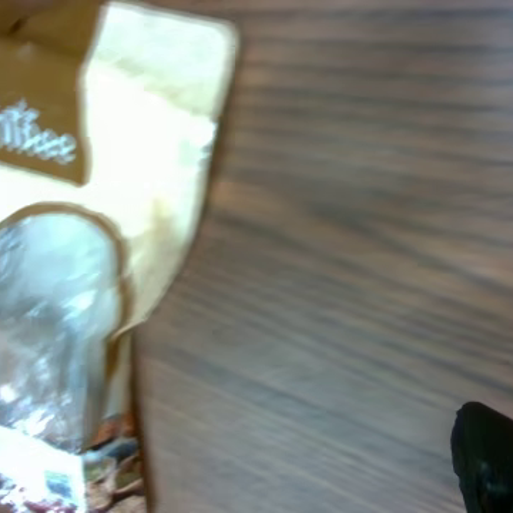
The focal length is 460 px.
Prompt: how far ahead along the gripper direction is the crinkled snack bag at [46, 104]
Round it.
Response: 9 centimetres

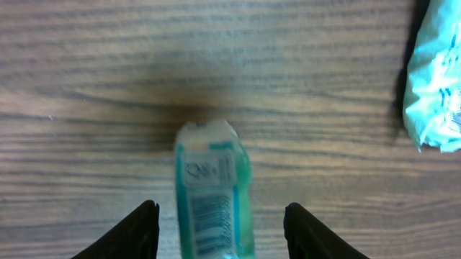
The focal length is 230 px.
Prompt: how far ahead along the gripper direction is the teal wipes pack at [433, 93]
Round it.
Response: 5 centimetres

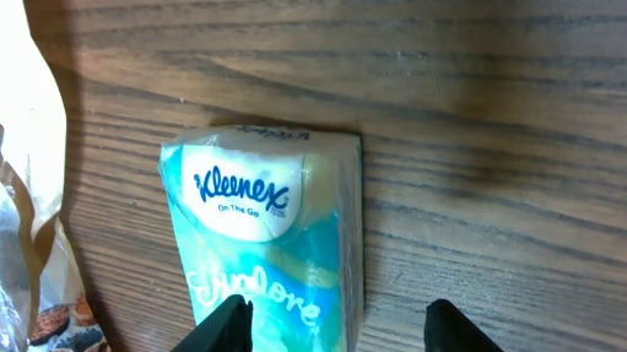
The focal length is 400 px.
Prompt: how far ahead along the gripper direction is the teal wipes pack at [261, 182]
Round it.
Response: 2 centimetres

